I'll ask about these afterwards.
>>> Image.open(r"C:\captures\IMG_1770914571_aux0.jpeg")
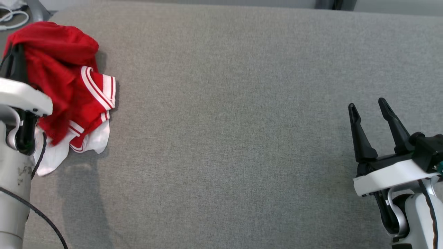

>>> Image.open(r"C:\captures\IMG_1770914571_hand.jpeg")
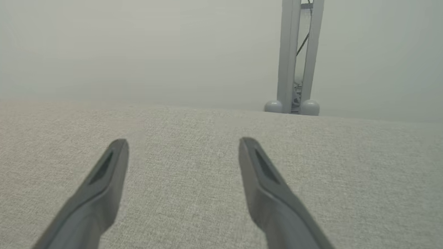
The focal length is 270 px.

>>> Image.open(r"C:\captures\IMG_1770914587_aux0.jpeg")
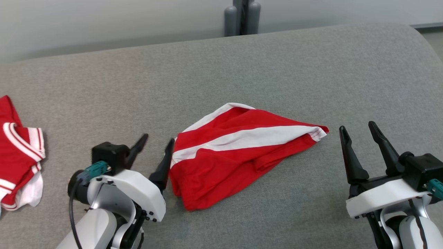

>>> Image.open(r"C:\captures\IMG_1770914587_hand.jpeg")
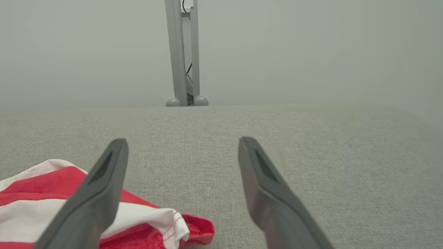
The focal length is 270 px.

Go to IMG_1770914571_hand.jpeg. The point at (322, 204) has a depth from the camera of 21.5 cm.
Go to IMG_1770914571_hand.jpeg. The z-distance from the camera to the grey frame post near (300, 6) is 54.5 cm.
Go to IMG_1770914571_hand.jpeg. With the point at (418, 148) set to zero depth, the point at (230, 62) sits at 34.7 cm.
